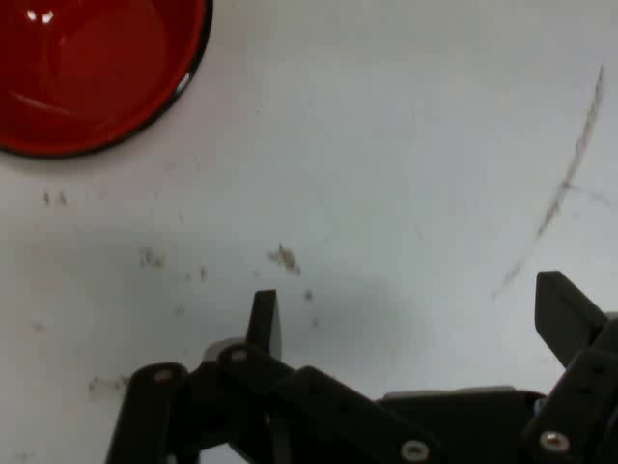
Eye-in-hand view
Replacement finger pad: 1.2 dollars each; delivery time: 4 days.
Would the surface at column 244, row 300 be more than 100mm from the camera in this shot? yes
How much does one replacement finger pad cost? 1.2 dollars
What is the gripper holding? Nothing; it's empty.
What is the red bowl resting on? A white, scuffed surface.
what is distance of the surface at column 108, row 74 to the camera 302mm
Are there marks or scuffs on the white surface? Yes, the white surface has several dark marks and scuffs.
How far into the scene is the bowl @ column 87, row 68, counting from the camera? 303mm
